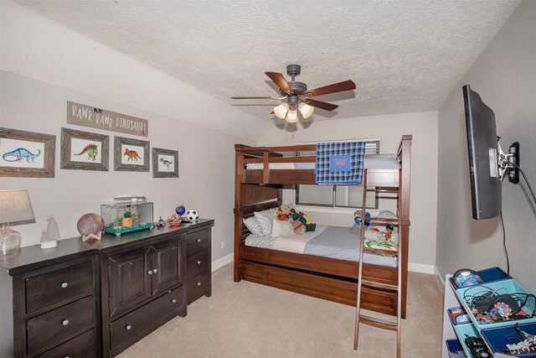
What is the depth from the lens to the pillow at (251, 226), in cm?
360.9
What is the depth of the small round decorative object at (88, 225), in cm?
208.6
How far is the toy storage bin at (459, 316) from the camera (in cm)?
162.4
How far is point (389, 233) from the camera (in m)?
2.938
